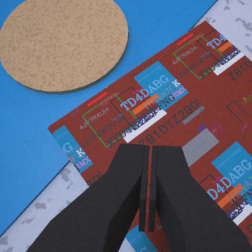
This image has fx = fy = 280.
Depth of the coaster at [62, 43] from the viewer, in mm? 207 mm
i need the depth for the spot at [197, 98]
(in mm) 166 mm
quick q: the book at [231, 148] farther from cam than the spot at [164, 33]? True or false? false
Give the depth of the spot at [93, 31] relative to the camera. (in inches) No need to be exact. 8 in
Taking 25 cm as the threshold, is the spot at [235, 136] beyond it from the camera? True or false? false
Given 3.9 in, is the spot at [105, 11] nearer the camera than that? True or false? false
